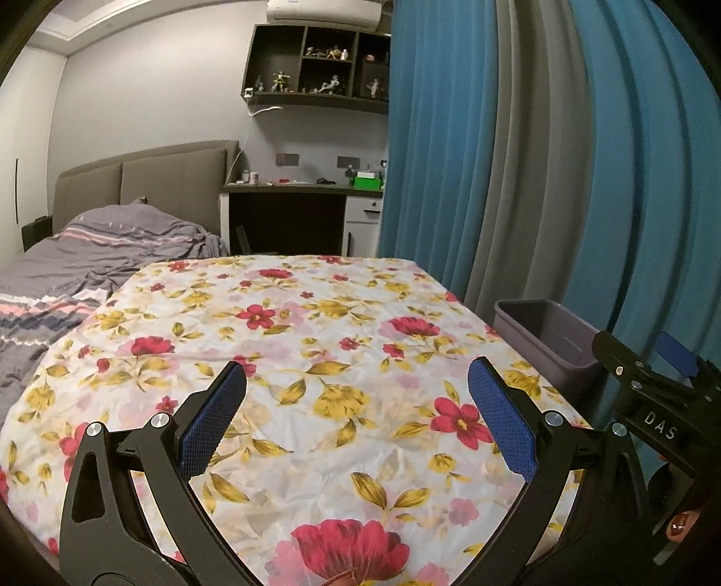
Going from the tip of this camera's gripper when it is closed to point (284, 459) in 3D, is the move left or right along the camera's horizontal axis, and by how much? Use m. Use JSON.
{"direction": "left", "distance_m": 0.068}

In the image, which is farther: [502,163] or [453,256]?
[453,256]

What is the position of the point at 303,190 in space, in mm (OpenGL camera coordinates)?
(-302, 542, -1456)

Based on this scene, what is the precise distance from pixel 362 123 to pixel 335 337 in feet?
6.456

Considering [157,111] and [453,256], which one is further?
[157,111]

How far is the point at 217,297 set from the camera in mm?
494

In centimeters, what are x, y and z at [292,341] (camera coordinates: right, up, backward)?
(-9.8, -8.0, -39.7)

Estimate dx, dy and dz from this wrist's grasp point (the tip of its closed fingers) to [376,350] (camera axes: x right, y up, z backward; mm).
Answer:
(28, -58, -266)

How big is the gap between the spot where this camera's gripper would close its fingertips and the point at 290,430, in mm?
176

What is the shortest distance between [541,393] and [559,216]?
0.416 metres

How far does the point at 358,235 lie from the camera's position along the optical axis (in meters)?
1.610

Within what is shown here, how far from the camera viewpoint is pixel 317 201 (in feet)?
5.251

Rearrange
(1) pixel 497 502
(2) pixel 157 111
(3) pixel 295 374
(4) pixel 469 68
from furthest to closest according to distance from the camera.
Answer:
(2) pixel 157 111 > (4) pixel 469 68 > (3) pixel 295 374 > (1) pixel 497 502

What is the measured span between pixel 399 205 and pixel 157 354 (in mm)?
1257

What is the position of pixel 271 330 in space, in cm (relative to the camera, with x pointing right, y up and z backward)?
(-13.7, -6.7, -41.6)

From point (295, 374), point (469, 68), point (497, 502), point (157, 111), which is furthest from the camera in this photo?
point (157, 111)

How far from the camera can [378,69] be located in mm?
1506

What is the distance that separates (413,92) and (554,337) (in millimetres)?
1226

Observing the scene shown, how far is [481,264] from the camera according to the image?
2.354 ft

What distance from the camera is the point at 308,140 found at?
183.0 centimetres

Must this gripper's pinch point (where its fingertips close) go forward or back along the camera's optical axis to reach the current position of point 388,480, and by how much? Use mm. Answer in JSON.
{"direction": "forward", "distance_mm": 73}

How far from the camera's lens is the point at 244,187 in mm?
1351

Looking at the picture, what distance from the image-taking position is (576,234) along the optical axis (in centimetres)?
48.1

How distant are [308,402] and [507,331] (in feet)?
1.215

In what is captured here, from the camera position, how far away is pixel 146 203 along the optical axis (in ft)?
4.595

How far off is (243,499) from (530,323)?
2.099 ft

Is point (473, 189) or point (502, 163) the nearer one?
point (502, 163)
